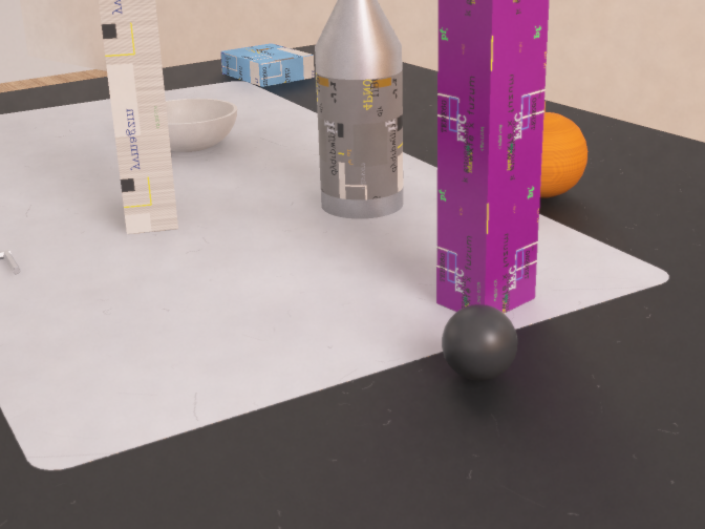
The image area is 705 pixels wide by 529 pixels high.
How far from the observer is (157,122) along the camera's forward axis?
2.366 feet

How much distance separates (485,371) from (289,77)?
726 millimetres

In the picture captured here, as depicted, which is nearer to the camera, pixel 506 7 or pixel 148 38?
pixel 506 7

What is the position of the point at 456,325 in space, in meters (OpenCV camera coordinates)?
(0.054, 0.031, 0.524)

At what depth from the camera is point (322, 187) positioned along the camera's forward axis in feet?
2.55

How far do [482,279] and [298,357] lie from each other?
0.12m

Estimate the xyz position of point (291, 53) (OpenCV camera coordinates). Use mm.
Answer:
(-72, -248, 1201)

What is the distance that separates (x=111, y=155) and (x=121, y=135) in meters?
0.22

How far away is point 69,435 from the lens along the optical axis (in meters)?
0.50

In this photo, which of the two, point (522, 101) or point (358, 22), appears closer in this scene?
point (522, 101)

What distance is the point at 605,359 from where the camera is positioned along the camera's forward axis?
555 mm

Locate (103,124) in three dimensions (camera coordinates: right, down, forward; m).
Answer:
(-0.249, -0.140, 1.032)

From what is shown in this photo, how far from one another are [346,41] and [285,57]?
473mm

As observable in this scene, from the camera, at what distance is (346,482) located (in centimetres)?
45.9

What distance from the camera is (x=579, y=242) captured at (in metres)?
0.71

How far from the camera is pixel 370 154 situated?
74.6cm

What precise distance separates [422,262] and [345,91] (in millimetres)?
139

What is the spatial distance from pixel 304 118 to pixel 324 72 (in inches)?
11.94

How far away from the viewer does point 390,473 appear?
46.3 centimetres

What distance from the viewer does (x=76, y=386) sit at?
54.5 cm
